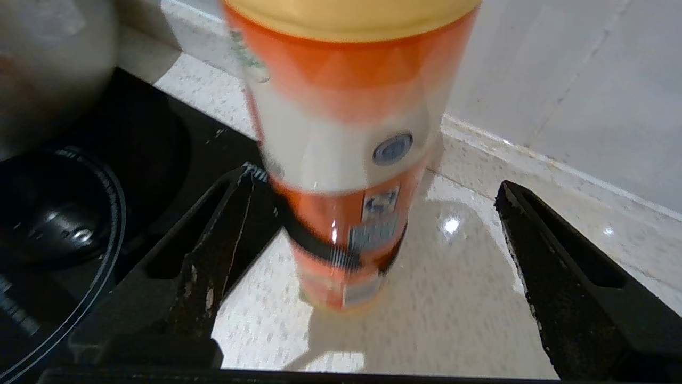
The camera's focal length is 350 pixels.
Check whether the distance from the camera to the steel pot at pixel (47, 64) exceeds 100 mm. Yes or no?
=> Yes
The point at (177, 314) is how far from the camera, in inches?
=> 2.8 in or so.
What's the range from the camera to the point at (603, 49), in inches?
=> About 7.3 in from the camera.
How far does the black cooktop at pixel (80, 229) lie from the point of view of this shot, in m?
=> That's 0.229 m.
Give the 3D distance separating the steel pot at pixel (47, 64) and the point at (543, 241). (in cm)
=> Around 32.0 cm, point to point.
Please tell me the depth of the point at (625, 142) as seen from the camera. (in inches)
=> 8.4 in or so.
